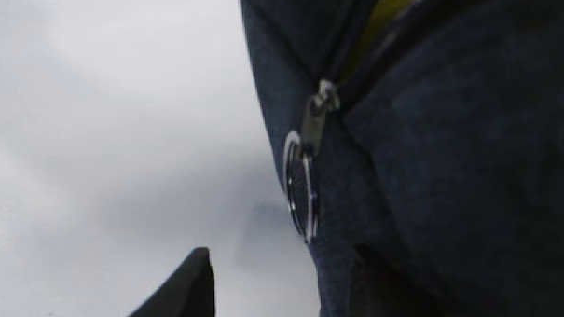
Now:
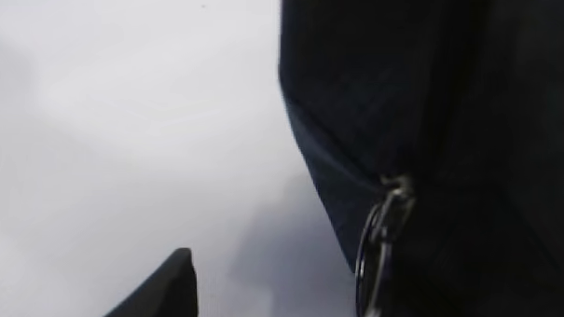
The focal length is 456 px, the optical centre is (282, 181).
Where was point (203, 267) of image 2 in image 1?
[184, 186]
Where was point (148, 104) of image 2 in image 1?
[140, 62]
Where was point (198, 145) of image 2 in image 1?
[182, 98]
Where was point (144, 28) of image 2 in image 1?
[137, 0]
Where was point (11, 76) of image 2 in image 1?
[12, 27]
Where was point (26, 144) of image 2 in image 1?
[28, 84]
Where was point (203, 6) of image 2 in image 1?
out of view
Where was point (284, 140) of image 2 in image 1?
[253, 99]
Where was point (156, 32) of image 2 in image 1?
[147, 4]
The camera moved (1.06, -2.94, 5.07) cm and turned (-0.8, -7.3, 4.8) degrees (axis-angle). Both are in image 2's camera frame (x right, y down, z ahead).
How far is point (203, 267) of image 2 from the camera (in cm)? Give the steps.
In image 1: (184, 186)
Lens distortion: small
With the camera's turn undone = (184, 186) rotated by (0.8, 7.3, -4.8) degrees = (244, 185)
Shift in y = 185 − 267 = -82 px
Pixels from centre = 185 − 181 = 4 px
Depth = (focal length × move down − pixels from centre × move ahead) / shift = (456 × (-2.94) − 4 × 5.07) / (-82) = (-1340.64 − 20.28) / (-82) = -1360.92 / (-82) = 16.6 cm
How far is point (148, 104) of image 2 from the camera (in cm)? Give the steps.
In image 1: (140, 62)
Lens distortion: small
With the camera's turn undone = (140, 62) rotated by (0.8, 7.3, -4.8) degrees = (192, 69)
Shift in x = 192 − 148 = 44 px
Pixels from centre = 192 − 282 = -90 px
Depth = (focal length × move right − pixels from centre × move ahead) / shift = (456 × 1.06 − (-90) × 5.07) / 44 = (483.36 − (-456.3)) / 44 = 939.66 / 44 = 21.4 cm
